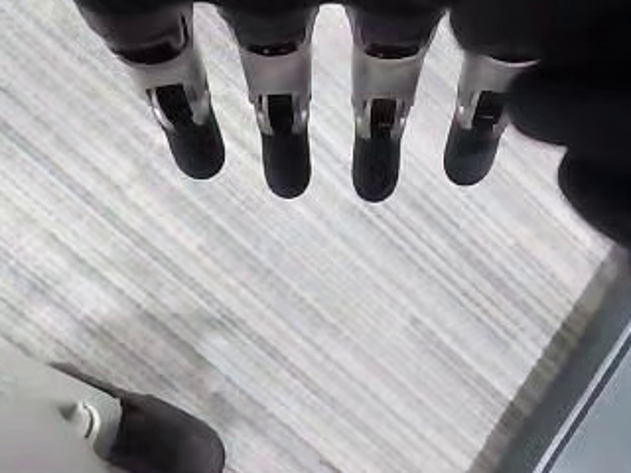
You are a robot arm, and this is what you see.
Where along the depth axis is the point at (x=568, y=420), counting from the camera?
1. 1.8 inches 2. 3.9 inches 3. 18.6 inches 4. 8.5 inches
3
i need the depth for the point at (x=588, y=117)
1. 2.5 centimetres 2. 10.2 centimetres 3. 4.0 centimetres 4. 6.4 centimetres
4
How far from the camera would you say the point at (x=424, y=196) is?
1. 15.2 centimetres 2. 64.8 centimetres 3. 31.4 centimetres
2
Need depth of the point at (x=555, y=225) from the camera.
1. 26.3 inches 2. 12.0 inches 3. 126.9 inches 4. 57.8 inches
1
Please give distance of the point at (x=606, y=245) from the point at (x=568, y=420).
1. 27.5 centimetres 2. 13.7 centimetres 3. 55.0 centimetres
1
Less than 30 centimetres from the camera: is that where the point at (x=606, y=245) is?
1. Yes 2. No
2
